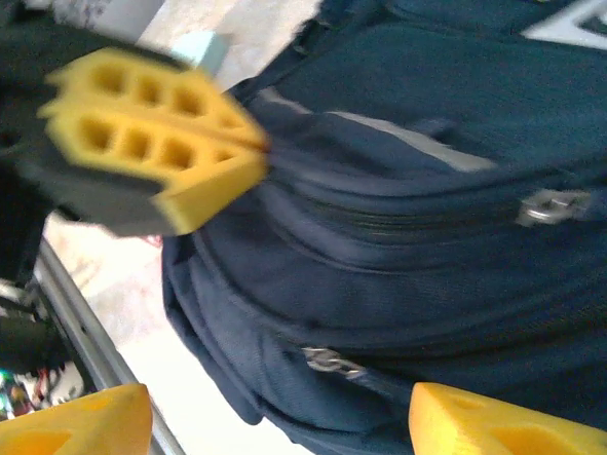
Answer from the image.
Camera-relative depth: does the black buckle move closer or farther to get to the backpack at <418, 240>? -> Closer
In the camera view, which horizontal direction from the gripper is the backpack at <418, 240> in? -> Right
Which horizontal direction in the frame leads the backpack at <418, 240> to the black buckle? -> Left
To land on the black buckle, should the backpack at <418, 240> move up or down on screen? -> Up
